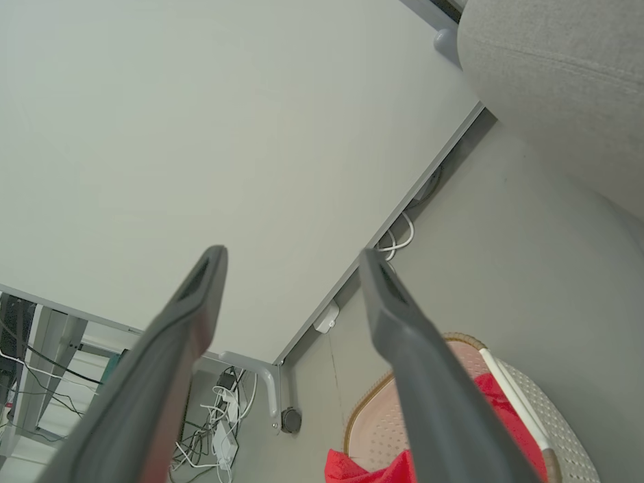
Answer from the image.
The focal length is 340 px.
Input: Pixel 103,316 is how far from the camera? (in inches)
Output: 32.8 inches.
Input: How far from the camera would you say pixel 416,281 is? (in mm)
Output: 766 millimetres.
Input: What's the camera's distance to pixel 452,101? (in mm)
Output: 701 millimetres.
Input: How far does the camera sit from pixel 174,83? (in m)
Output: 0.589 metres.
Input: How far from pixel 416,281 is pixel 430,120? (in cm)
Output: 34.7 centimetres.
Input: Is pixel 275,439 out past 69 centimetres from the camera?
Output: Yep.
